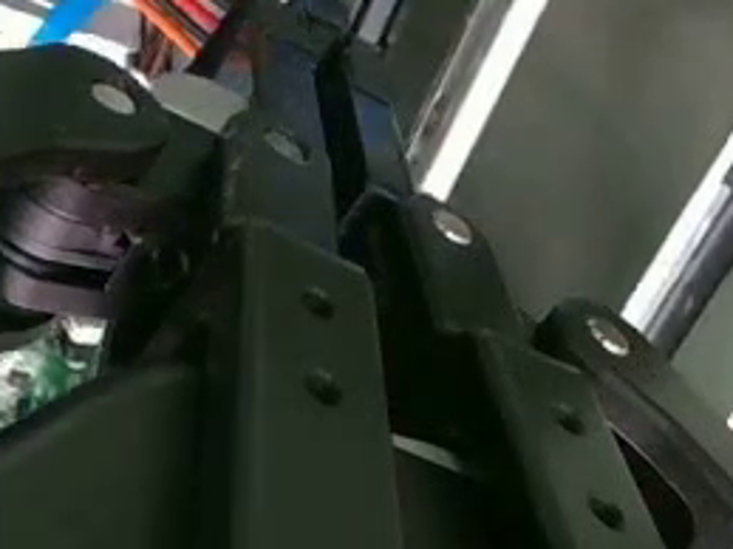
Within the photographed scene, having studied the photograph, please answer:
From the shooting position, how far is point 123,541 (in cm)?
7.2

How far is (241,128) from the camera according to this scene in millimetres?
116

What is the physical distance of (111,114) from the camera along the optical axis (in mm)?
106

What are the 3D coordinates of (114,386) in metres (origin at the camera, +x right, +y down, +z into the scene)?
(-0.019, 0.008, 0.083)

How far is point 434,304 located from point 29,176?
4.1 centimetres

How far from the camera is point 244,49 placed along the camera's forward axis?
0.460 ft

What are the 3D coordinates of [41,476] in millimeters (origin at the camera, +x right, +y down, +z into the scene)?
(-21, 13, 72)

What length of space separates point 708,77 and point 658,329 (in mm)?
49

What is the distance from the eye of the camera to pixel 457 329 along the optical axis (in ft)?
0.355

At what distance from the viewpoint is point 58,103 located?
102 millimetres

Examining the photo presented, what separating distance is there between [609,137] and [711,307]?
0.227 feet

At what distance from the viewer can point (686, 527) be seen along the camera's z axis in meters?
0.112

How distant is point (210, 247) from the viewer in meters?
0.100

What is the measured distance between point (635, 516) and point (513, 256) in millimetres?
203

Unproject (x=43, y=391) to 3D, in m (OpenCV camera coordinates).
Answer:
(-0.110, 0.040, 0.380)

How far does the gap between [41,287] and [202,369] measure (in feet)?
0.085

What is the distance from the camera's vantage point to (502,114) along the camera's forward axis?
1.052ft
